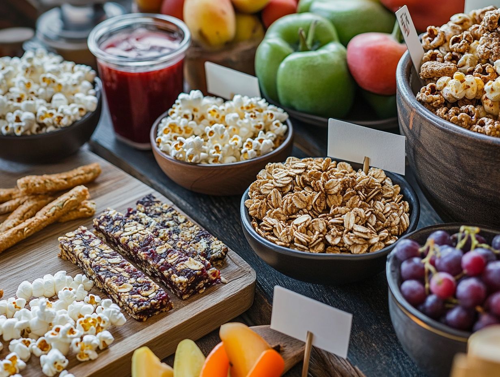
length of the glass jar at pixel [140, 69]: 11.9 centimeters
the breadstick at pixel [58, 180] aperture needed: 1.4 centimeters
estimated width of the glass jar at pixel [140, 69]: 7.6 centimeters
